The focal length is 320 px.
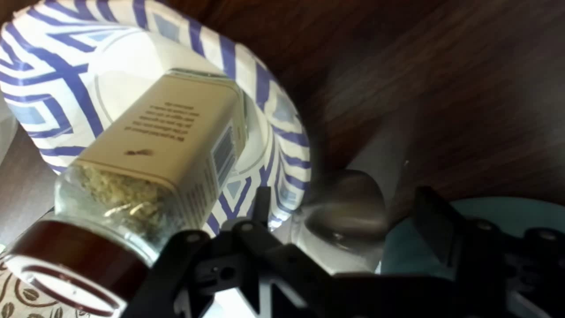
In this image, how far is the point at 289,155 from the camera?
13.4 cm

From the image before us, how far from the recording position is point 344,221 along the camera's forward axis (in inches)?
7.60

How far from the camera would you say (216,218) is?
0.645ft

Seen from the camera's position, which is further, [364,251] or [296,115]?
[364,251]

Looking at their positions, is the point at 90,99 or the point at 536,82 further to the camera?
the point at 90,99

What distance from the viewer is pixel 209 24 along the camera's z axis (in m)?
0.144

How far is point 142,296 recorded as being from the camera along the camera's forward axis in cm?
8.6

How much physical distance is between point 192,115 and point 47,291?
0.075 meters

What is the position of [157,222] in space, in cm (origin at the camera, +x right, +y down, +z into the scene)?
(-4.0, 2.0, 10.2)

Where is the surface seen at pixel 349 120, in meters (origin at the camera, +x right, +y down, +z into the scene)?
(0.033, -0.020, 0.162)

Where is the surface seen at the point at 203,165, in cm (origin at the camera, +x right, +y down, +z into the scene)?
(-3.0, 0.2, 12.1)

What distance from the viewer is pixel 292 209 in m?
0.157

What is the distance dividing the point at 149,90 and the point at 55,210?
0.063m

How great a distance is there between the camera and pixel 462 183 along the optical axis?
0.568 ft

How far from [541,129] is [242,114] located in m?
0.133

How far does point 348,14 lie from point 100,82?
5.02 inches

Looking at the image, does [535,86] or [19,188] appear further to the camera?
[19,188]

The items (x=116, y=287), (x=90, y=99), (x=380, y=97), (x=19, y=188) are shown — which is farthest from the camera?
(x=19, y=188)

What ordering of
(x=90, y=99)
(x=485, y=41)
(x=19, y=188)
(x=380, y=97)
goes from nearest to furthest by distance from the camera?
(x=485, y=41)
(x=380, y=97)
(x=90, y=99)
(x=19, y=188)

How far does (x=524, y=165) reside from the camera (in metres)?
0.156

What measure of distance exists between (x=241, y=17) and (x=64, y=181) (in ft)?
0.304

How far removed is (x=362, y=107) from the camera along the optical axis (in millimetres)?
155

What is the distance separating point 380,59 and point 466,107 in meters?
0.045
